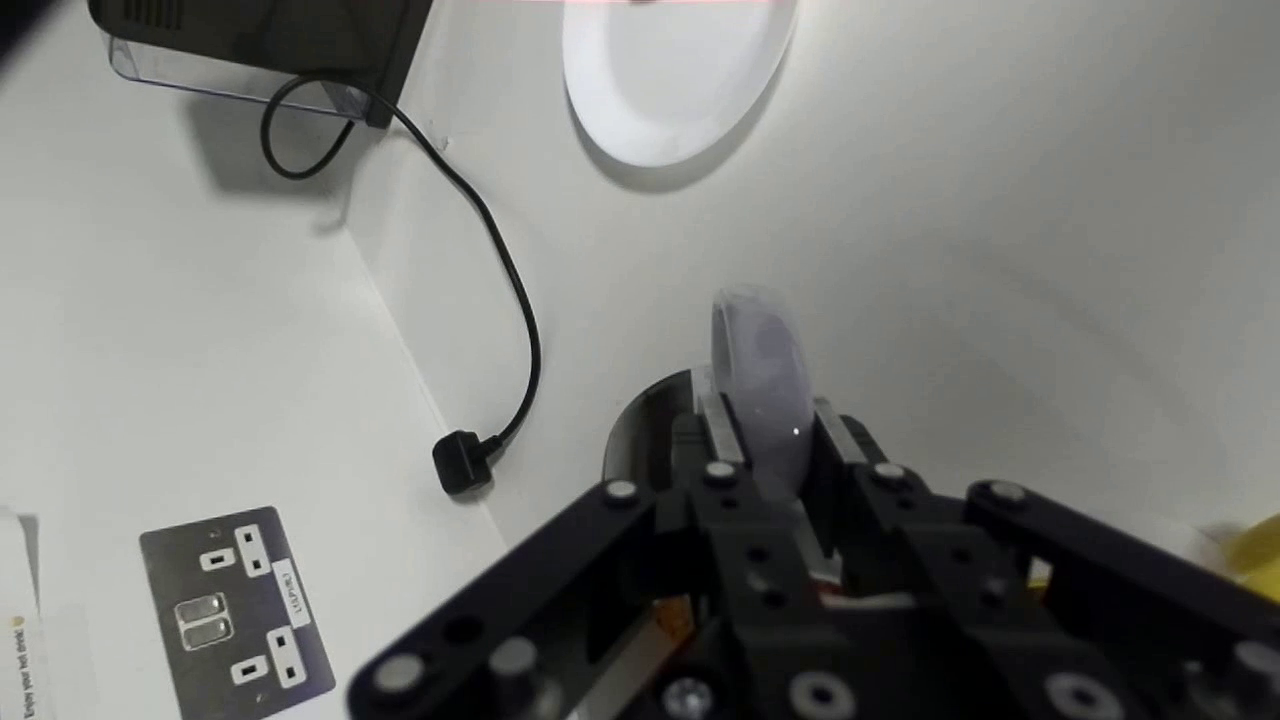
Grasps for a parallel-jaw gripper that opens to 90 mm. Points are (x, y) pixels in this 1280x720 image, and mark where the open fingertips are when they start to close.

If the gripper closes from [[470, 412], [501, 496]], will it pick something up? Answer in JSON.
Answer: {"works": true}

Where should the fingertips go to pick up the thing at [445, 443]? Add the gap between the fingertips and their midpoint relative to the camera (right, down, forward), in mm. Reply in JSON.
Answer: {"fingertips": [[465, 411], [498, 504]], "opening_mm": 85, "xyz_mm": [-125, 83, 577]}

